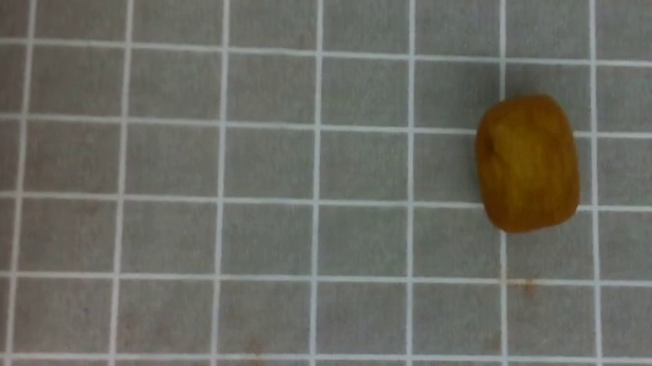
For my lab report, what is the width of the fruit, in millimetres?
Answer: 50 mm or so.
